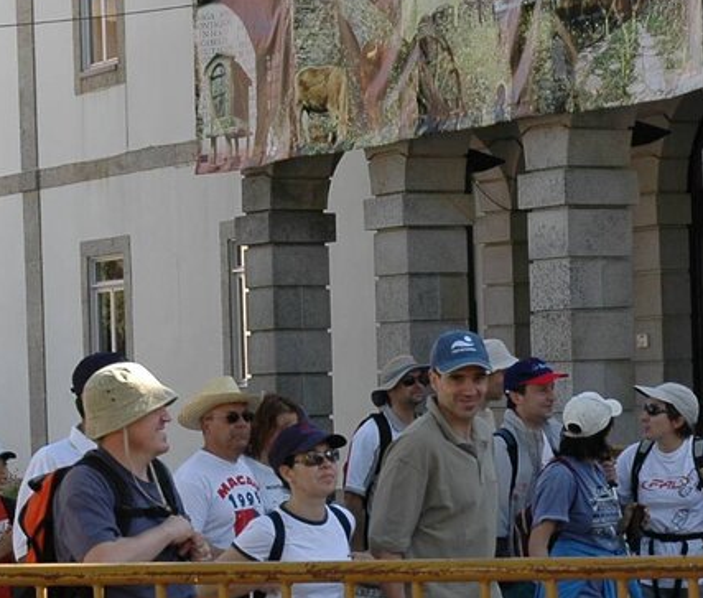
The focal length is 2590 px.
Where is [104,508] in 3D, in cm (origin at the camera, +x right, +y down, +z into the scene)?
(-67, 57, 702)

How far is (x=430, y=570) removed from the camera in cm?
590

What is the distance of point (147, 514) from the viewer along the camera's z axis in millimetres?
7095

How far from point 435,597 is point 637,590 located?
5.53 ft

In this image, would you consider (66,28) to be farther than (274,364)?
Yes

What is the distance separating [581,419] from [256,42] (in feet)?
48.8

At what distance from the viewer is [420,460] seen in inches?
334

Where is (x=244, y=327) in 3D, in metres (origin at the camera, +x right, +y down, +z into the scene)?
(-1.16, 0.30, 28.20)

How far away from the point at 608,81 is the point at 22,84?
14346 mm

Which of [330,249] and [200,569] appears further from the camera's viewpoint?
[330,249]

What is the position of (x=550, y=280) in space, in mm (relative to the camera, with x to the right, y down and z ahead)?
(1580, -142, 20628)

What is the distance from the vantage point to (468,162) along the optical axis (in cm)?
2645

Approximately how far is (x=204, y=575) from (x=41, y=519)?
1.18 m

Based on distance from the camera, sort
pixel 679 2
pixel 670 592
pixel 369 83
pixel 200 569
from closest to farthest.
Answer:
1. pixel 200 569
2. pixel 670 592
3. pixel 679 2
4. pixel 369 83

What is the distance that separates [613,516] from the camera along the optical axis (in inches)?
392

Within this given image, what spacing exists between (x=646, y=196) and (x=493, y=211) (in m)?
2.35

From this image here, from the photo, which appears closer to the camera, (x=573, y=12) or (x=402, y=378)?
(x=402, y=378)

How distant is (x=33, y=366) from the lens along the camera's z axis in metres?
32.6

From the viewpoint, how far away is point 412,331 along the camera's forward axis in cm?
2290

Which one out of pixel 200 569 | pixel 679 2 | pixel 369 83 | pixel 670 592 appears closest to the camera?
pixel 200 569

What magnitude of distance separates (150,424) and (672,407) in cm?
420

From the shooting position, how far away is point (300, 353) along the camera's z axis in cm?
2549

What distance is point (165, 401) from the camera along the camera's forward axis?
7.23 m
